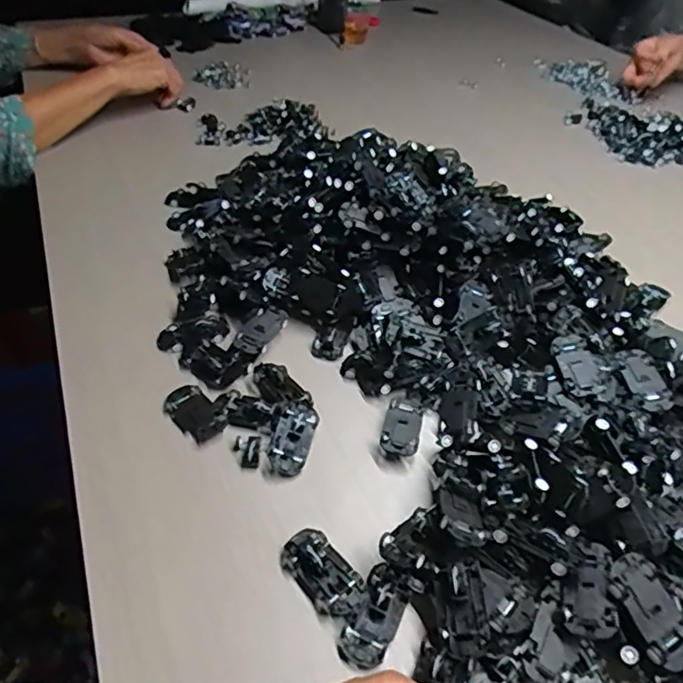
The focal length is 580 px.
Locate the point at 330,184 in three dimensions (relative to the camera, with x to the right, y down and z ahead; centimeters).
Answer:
(-1.1, -16.3, 60.2)

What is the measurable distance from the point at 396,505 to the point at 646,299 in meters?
0.369

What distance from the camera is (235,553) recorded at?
15.96 inches

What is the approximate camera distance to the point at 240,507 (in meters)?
0.432

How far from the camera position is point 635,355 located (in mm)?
516

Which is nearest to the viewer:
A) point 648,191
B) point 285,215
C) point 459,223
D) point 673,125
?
point 459,223

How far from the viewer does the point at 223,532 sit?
418mm

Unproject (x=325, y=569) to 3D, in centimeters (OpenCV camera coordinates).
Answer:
(-1.0, 15.2, 38.6)

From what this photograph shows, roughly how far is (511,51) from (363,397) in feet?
3.238

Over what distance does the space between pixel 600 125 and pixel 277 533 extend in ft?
2.828

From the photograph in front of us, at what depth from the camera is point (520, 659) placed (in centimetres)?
34.3

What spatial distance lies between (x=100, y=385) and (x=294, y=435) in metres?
0.188

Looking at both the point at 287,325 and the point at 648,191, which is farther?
the point at 648,191

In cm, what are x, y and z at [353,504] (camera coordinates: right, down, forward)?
(0.9, 12.1, 43.0)

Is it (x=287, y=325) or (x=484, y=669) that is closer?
(x=484, y=669)

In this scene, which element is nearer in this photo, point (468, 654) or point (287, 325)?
point (468, 654)

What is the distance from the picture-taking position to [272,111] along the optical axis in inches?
35.03

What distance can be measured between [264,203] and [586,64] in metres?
0.837

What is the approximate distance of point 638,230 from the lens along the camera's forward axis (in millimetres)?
748

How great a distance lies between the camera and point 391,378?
1.655 feet

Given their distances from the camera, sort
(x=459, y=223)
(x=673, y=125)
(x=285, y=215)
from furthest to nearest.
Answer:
(x=673, y=125) → (x=285, y=215) → (x=459, y=223)

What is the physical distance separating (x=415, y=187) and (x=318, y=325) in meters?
0.170

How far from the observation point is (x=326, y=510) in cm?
42.7
